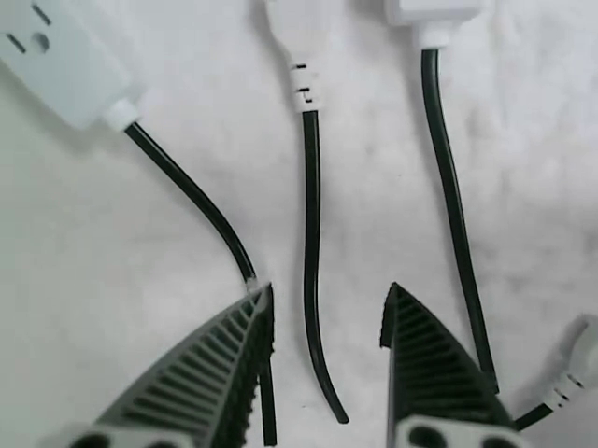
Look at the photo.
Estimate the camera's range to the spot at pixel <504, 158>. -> 13.7 cm
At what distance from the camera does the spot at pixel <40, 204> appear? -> 14.7 cm
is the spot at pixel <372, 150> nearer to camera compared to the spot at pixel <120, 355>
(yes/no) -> Yes
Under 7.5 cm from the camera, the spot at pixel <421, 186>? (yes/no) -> No
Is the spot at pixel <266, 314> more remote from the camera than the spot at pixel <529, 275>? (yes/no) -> No
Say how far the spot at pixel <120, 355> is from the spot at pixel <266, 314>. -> 8.2 cm
